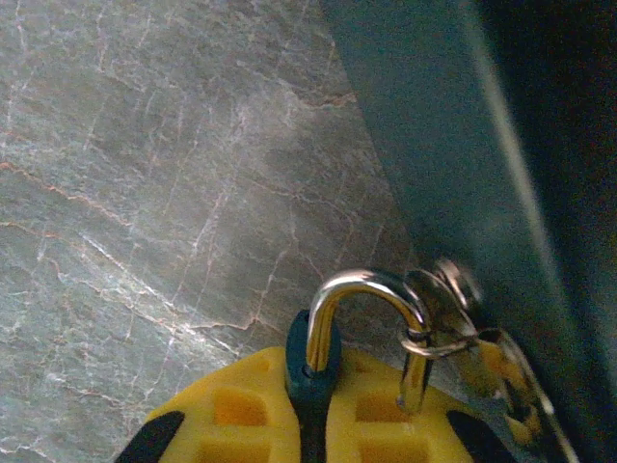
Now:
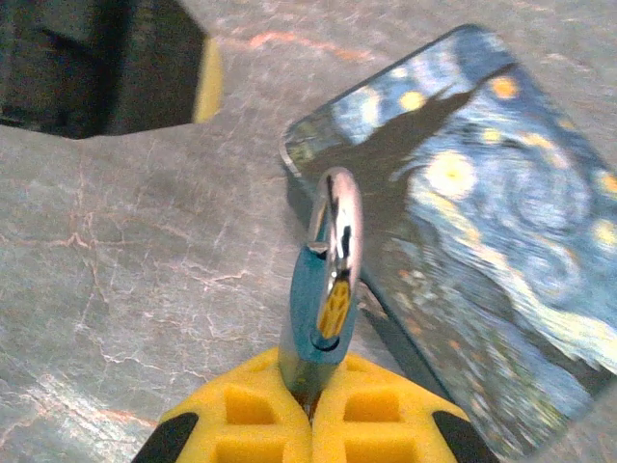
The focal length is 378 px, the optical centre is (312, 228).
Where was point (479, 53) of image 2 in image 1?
out of view
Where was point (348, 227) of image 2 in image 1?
moved
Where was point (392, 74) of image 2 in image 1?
out of view
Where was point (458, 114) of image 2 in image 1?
out of view
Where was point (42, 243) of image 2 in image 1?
out of view
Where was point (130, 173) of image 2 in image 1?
out of view
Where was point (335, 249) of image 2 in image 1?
moved
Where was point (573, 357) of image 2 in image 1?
out of view
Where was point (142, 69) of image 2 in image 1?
out of view
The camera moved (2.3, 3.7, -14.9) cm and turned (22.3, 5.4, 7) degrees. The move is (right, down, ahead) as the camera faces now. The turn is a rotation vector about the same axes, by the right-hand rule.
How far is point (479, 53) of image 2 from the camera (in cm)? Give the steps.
Same point in image 1: out of view, so can't triangulate
Depth ≈ 18.8 cm
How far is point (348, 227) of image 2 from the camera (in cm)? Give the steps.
Same point in image 1: it moved, so can't triangulate
Depth ≈ 5.9 cm
